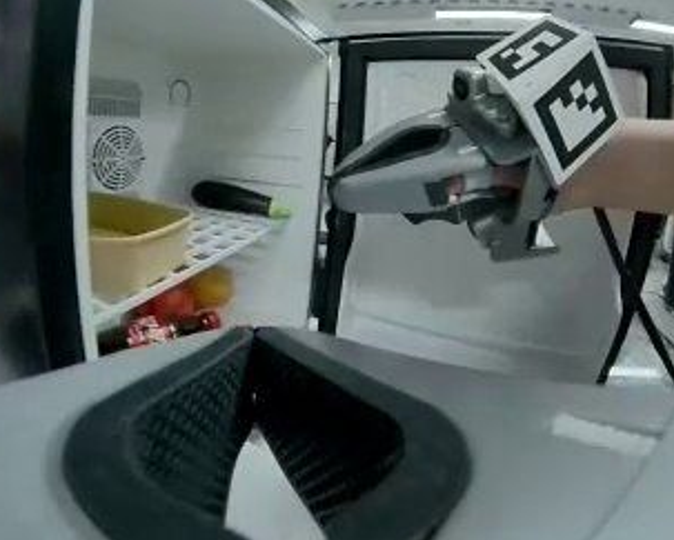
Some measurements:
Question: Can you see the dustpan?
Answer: No

Question: How far off is the container from whoever took this picture (inches)? Say it as you would aloud.
Answer: Eight inches

Question: Is the surface at (268,343) in front of the surface at (385,63), as seen from the camera?
Answer: Yes

Question: Could you work out the distance between the surface at (514,214) and the surface at (288,212) (inches)? Say it as you would aloud.
Answer: Thirteen inches

